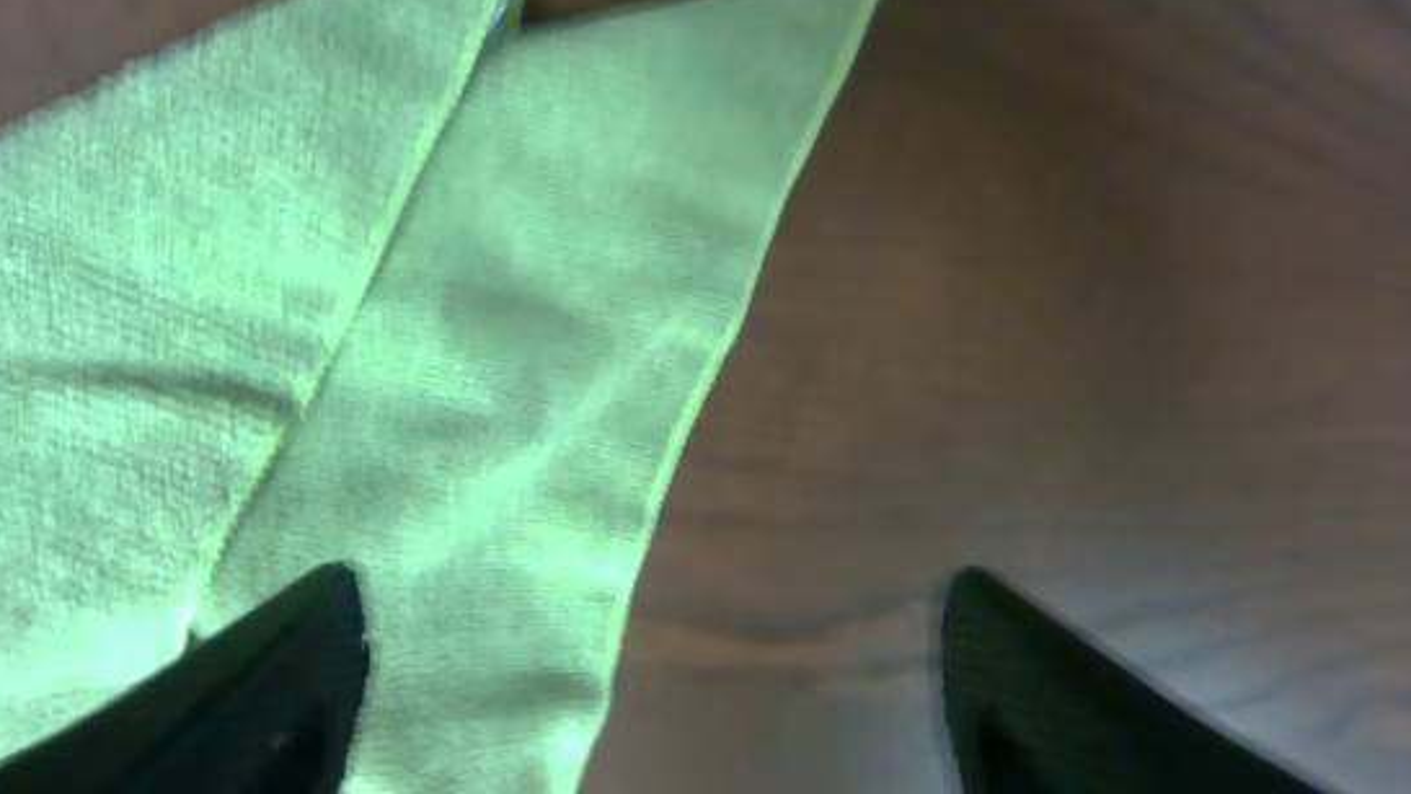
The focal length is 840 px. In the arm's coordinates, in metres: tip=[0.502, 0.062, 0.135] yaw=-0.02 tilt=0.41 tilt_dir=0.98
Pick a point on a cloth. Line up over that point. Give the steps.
Cloth: at (316, 298)
Where the gripper would land: (528, 408)
Gap right in the image ≈ -0.053 m
Gap up in the image ≈ 0.031 m
Image right, in the arm's axes = (cos(yaw), sin(yaw)) = (cos(-0.02), sin(-0.02)) = (1.000, -0.020)
Image up, in the arm's axes = (-sin(yaw), cos(yaw)) = (0.020, 1.000)
Move = gap right × image right + gap up × image up = -0.053 × (1.000, -0.020) + 0.031 × (0.020, 1.000) = (-0.052, 0.032) m
New position = tip + move = (0.502, 0.062) + (-0.052, 0.032) = (0.450, 0.094) m
Distance to move = √((-0.052)² + 0.032²) = 0.061 m
Lined up before moving (within 0.02 m)? 0.061 ≥ 0.02, so no
